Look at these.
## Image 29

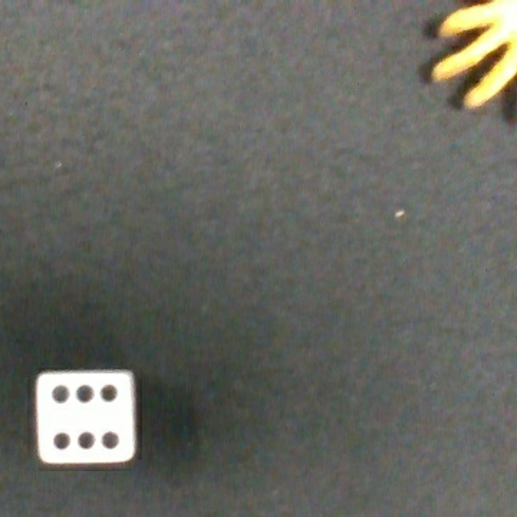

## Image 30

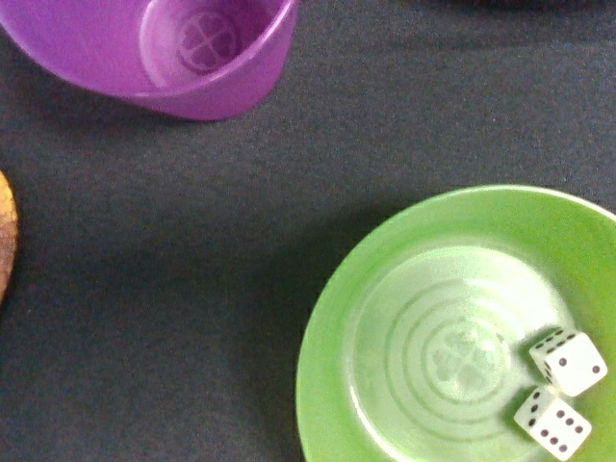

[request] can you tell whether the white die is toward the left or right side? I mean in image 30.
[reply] right
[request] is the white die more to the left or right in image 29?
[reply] left
